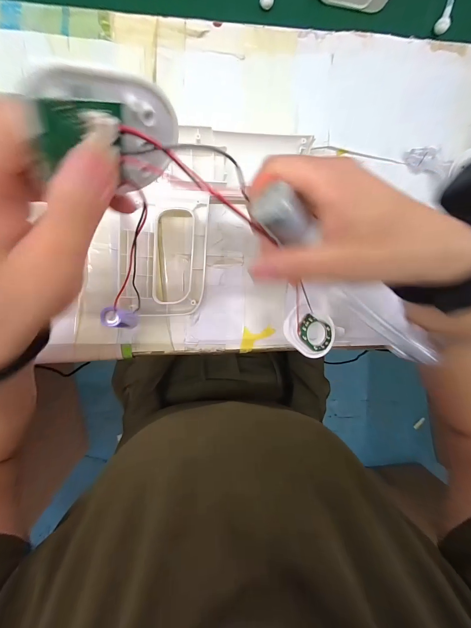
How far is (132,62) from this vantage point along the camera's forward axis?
26.2cm

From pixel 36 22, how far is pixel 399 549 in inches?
20.36

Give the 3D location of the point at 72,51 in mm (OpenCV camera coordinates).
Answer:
(-157, -253, 253)

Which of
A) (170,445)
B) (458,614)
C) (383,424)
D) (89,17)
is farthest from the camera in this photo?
(383,424)

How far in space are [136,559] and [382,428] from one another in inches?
48.26

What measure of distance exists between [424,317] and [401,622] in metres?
0.167

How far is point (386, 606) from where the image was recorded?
139 mm

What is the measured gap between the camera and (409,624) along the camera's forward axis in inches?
5.28

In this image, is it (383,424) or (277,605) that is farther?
(383,424)

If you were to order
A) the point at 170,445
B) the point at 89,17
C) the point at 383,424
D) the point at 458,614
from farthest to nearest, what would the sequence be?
the point at 383,424 > the point at 89,17 > the point at 170,445 > the point at 458,614

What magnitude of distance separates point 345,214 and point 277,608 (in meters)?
0.217

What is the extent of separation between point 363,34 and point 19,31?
0.341 meters

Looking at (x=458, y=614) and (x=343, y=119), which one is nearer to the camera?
(x=458, y=614)

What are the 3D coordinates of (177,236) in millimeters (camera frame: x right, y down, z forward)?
(-65, -86, 291)

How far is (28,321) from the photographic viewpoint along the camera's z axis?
0.370ft

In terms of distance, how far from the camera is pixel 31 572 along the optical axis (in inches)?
6.11

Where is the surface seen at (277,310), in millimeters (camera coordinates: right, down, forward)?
(49, -4, 302)

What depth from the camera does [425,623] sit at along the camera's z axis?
134 millimetres

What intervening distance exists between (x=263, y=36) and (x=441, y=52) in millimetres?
197

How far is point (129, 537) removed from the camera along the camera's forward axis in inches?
6.35

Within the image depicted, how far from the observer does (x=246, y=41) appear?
270 millimetres

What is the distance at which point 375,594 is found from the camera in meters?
0.144

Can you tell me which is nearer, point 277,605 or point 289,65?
point 277,605
